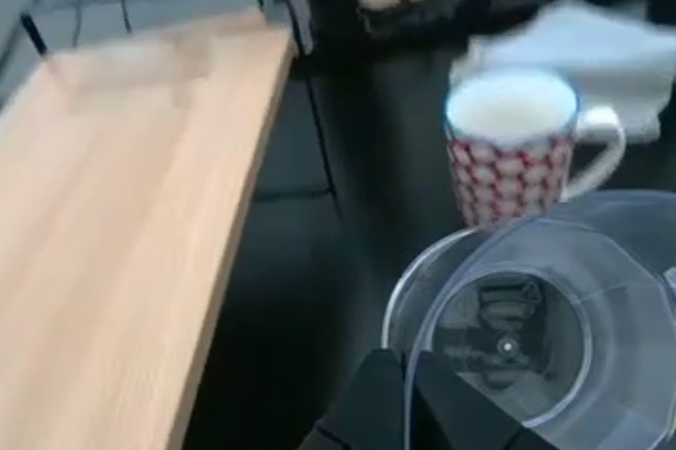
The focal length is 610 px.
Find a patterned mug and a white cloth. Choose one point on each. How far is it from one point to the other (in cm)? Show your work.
Patterned mug: pixel (519, 120), depth ≈ 38.4 cm
White cloth: pixel (620, 55), depth ≈ 50.7 cm
Gap across the image ≈ 14.7 cm
Depth gap = 50.7 - 38.4 = 12.3 cm
Total distance = sqrt(gap across the image^2 + depth gap^2) = sqrt(14.7^2 + 12.3^2) = 19.2 cm
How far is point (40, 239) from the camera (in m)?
0.33
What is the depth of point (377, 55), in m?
0.67
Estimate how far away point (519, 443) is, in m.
0.07
